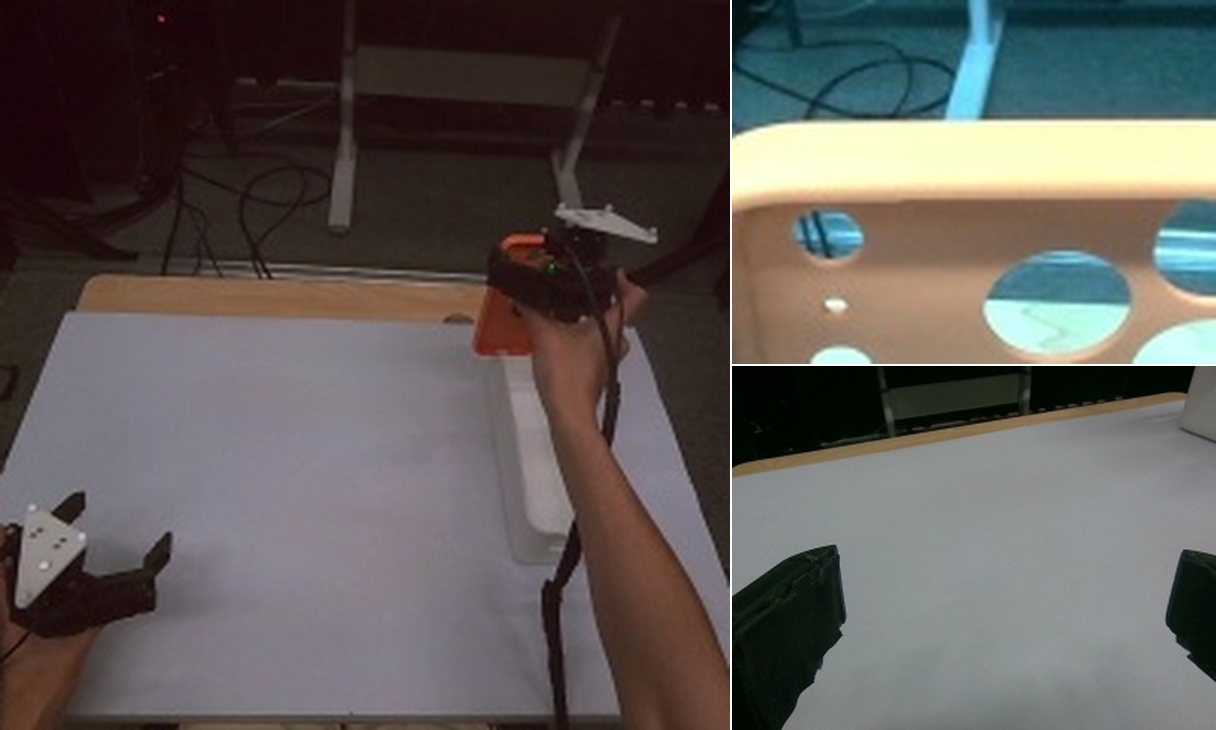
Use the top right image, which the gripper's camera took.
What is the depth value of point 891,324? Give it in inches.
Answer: 3.4in.
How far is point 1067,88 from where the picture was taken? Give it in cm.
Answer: 163.8cm.
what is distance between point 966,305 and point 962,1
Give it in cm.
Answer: 186.9cm.
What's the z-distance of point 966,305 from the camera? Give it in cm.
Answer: 8.5cm.
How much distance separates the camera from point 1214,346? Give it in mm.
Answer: 383mm.
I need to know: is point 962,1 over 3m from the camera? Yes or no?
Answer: No.
